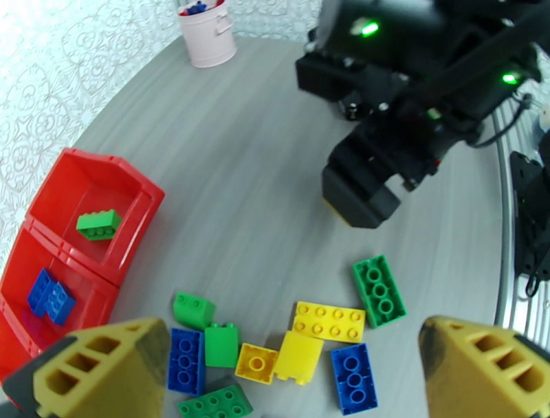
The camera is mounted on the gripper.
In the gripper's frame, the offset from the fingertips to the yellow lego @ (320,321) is 0.027 metres right, 0.123 metres down and 0.107 metres forward.
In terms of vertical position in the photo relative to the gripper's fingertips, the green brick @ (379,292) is further up.
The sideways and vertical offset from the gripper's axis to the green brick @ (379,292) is 0.083 metres right and 0.105 metres down.
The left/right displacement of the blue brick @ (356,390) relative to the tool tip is 0.056 metres right.
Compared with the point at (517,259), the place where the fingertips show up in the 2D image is lower.
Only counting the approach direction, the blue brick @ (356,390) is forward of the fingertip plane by 0.042 metres.
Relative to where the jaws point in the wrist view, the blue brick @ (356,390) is 0.148 metres down.
